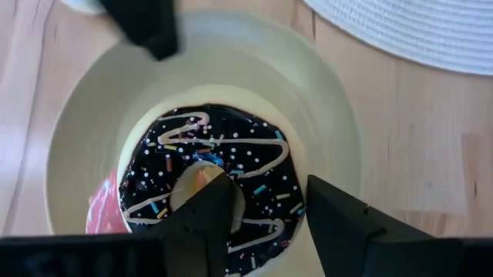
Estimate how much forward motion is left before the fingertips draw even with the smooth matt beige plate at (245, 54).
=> around 0.085 m
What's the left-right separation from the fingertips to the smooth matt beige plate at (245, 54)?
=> 0.013 m left
